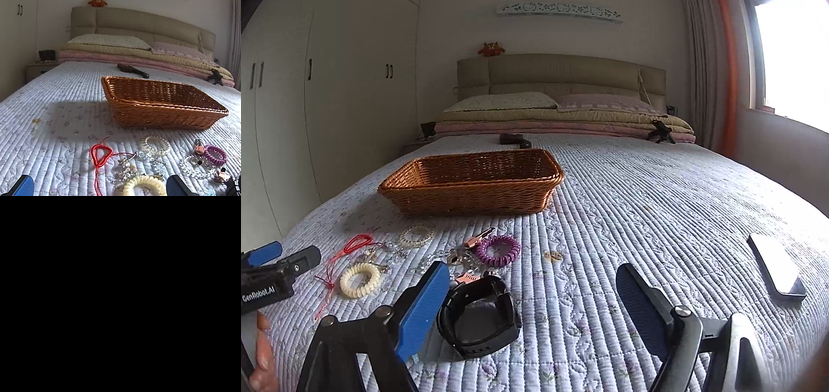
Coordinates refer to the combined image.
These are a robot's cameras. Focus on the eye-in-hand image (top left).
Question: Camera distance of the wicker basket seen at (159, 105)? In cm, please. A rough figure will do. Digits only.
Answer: 27

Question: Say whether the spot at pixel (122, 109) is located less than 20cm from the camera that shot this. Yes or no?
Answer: no

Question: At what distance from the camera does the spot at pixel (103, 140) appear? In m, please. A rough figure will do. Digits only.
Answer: 0.25

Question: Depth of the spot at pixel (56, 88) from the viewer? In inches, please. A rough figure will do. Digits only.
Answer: 20

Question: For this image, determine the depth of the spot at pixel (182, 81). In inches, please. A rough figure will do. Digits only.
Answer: 37

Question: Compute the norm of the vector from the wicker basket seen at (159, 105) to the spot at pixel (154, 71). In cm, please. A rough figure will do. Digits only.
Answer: 91

